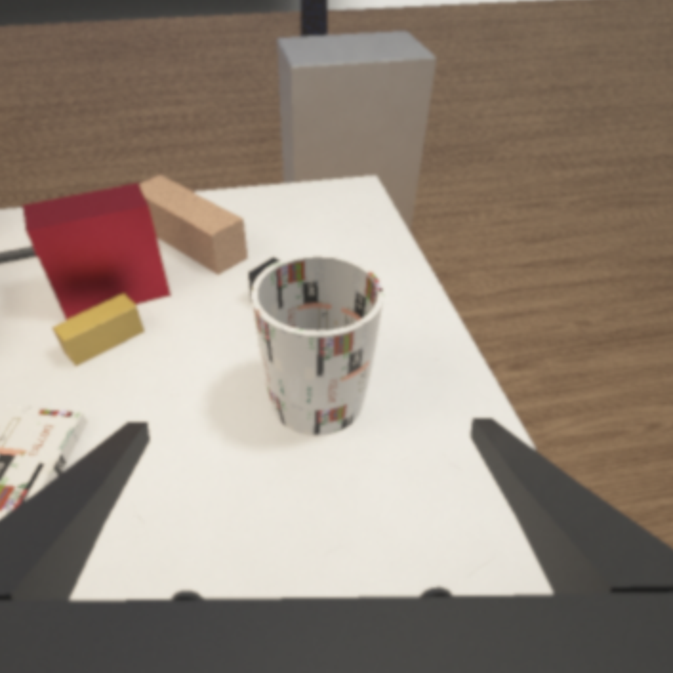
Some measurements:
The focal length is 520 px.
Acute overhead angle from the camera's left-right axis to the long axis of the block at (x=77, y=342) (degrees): 44
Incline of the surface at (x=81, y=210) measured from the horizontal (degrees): 2
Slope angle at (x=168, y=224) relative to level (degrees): 89
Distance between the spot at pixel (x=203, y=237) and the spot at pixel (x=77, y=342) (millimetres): 132
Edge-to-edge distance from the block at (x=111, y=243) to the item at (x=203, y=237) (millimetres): 28
